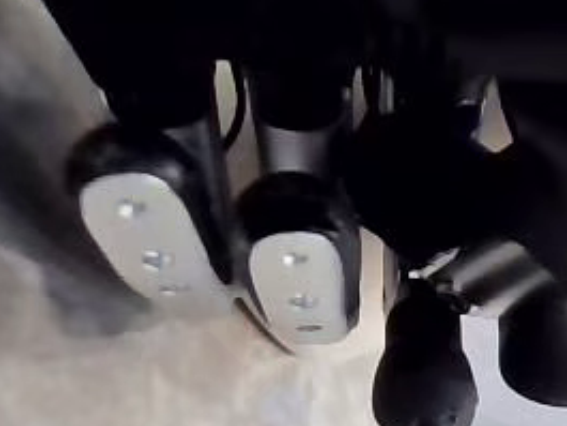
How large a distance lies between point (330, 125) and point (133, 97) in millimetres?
23

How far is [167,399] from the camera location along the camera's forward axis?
87mm

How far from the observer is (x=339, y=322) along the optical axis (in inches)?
3.96

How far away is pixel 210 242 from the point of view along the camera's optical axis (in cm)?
9.0

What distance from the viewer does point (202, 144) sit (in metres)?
0.085

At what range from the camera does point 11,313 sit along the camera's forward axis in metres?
0.070

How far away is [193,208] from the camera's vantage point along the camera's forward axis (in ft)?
0.278

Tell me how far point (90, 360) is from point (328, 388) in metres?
0.066

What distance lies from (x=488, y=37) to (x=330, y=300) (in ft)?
0.164

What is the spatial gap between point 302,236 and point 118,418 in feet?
0.104

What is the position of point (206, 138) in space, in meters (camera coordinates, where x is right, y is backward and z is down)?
(-0.009, -0.085, -0.009)

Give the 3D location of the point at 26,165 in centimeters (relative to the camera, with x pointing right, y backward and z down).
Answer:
(-3.1, -9.0, -0.5)

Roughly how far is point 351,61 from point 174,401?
0.049 meters

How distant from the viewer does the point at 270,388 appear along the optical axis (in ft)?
0.364

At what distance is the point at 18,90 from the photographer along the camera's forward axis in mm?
93

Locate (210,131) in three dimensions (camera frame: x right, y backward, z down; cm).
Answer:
(-0.8, -8.6, -0.9)

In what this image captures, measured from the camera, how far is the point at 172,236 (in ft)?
0.286
